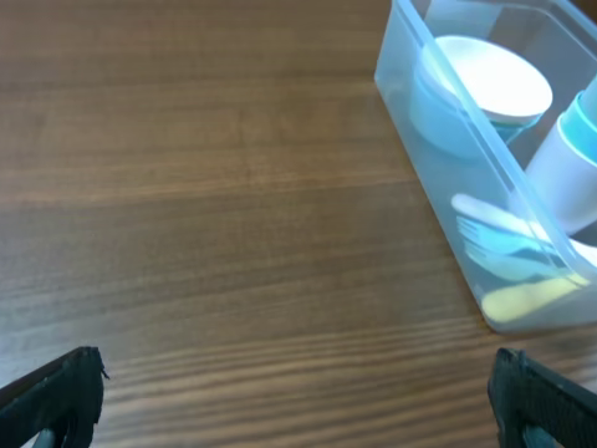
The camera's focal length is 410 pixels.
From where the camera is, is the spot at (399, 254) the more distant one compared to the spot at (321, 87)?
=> Nope
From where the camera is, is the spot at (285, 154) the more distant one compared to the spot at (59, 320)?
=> Yep
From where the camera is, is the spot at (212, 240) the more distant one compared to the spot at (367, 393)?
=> Yep
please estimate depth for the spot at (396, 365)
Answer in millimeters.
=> 253
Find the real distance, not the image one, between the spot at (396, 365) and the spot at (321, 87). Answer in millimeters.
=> 282
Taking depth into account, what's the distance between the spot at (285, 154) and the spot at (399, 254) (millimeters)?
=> 128
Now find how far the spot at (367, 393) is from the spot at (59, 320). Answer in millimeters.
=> 188
